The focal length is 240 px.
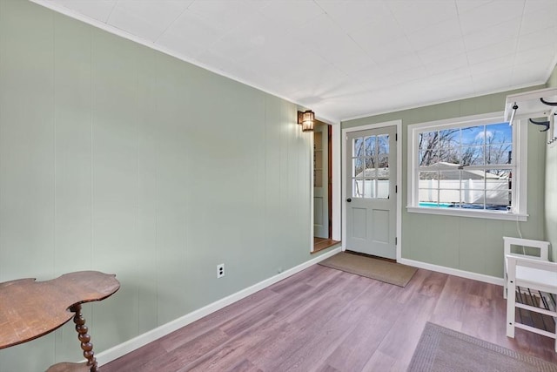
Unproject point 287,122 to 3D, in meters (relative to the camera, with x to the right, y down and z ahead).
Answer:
(0.12, -0.83, 3.13)

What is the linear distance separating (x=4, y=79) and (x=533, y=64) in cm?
400

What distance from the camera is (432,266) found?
333 centimetres

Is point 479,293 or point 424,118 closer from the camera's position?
point 479,293

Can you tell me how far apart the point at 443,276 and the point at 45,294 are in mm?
3901

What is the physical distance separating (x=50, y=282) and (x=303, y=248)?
267 cm

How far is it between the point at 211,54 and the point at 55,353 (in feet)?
7.78

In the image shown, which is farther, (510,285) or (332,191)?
(332,191)

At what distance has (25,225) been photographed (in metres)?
1.40

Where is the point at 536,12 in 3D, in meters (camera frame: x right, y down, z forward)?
(1.64, -1.10, 1.52)

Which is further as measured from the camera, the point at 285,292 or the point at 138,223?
the point at 285,292

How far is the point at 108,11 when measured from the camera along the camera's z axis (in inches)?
60.3

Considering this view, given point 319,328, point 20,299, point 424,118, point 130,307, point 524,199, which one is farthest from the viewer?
point 424,118

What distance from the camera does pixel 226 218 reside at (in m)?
2.42

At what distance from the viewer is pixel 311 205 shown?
11.8ft

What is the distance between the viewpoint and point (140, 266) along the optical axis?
1.84m

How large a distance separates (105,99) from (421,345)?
297cm

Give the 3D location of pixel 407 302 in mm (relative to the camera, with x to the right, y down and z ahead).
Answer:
(1351, 1219, 2508)

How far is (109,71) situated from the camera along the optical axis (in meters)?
1.69

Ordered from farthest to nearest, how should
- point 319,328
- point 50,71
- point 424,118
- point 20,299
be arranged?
point 424,118 → point 319,328 → point 50,71 → point 20,299

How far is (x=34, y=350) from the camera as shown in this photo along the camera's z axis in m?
1.42

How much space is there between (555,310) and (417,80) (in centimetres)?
232

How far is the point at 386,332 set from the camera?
2035 mm
